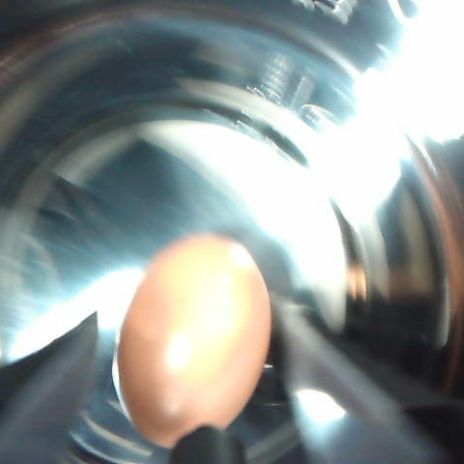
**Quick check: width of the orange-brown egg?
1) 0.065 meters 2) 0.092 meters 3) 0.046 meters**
3

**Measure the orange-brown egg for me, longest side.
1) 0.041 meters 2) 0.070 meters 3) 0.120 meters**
2

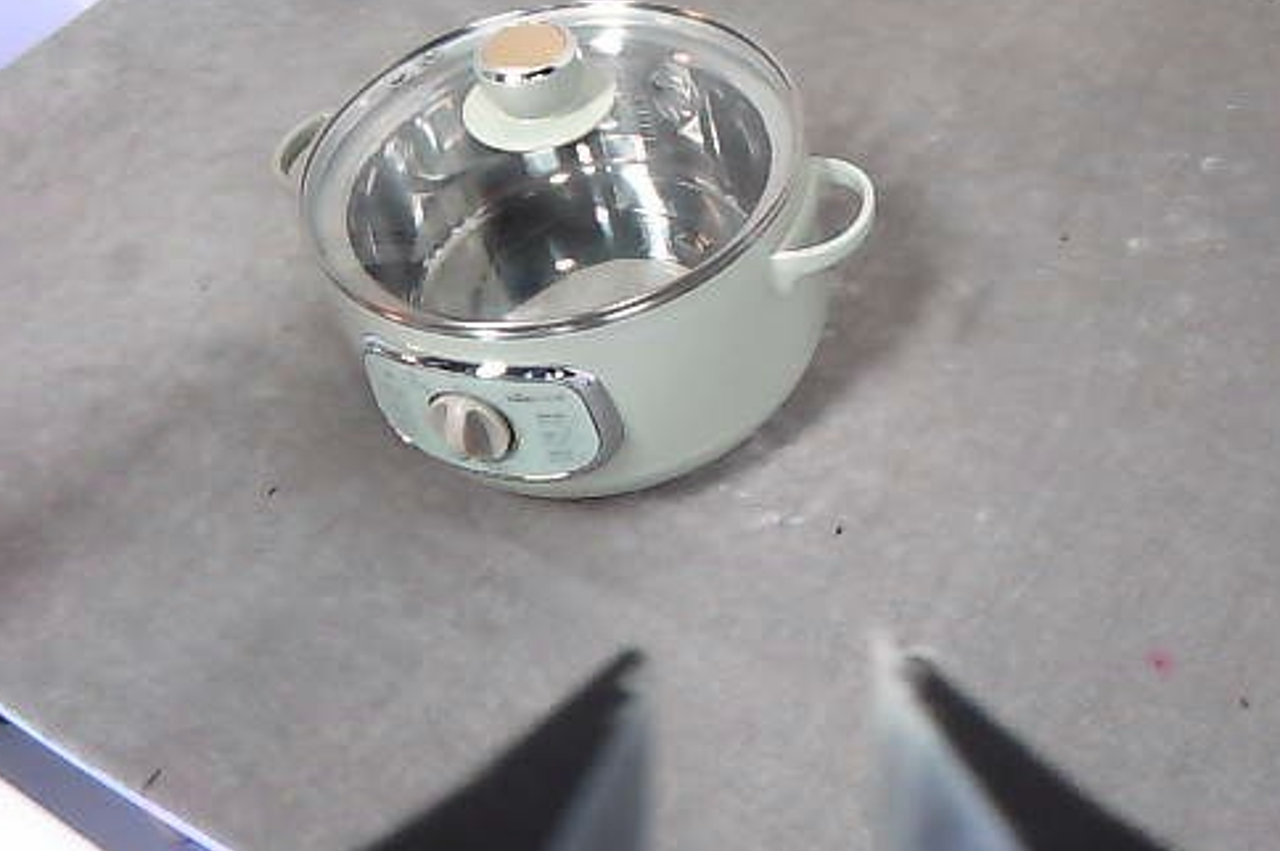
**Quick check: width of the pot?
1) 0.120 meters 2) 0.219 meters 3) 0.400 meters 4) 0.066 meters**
2

